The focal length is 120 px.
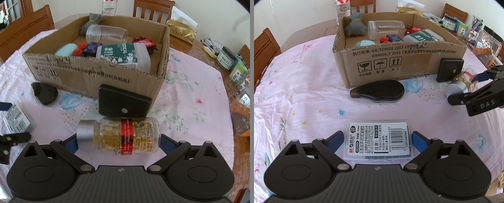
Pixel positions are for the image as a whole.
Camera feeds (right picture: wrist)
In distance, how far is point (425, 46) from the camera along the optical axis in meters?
0.15

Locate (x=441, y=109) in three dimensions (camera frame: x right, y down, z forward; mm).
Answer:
(110, 8, 176)

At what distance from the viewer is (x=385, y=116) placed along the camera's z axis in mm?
169

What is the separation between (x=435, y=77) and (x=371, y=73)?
0.450 feet

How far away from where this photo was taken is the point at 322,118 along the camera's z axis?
6.53 inches

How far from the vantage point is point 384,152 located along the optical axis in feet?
0.43

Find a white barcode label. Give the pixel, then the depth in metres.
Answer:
[378, 140], 0.139 metres

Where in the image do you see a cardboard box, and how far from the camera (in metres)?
(410, 62), 0.177 metres

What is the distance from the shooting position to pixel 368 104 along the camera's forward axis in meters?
0.18

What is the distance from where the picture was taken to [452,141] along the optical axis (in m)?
0.14

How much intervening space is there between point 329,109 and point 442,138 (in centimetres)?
18.1

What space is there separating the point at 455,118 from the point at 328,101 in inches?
8.55

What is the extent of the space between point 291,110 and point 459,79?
0.985 ft

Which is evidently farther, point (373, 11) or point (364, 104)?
point (373, 11)

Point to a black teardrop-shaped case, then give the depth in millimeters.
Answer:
[379,93], 173 millimeters

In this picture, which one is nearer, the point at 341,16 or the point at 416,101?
the point at 416,101

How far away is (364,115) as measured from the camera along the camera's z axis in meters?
0.17

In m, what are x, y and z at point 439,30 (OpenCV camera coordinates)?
(0.162, -0.197, 0.229)

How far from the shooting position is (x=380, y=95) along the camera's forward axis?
17.3 centimetres
